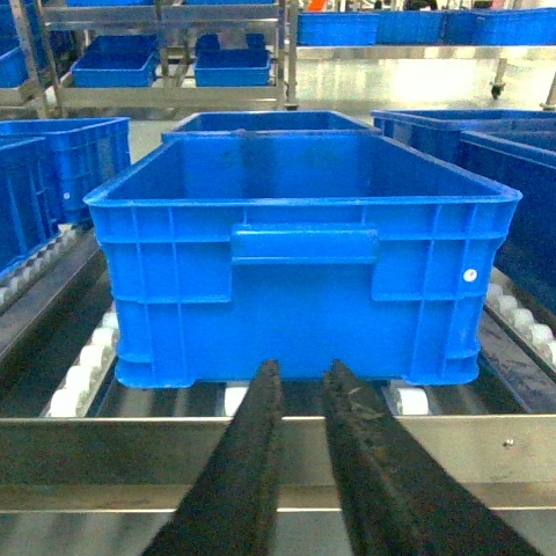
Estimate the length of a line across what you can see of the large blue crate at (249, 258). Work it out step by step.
True span ≈ 29.0 cm
Endpoints: (108, 260), (493, 256)
Apparent span = √((493 − 108)² + (260 − 256)²) = 385 px
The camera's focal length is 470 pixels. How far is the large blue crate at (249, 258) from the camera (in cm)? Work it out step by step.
Distance from the camera = focal length × true span ÷ apparent span = 470 × 29.0 ÷ 385 = 35.4 cm
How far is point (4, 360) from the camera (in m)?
0.427
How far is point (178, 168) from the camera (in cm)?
68.9
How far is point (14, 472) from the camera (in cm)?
34.5
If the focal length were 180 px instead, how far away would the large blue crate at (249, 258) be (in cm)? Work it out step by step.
Distance from the camera = focal length × true span ÷ apparent span = 180 × 29.0 ÷ 385 = 13.6 cm
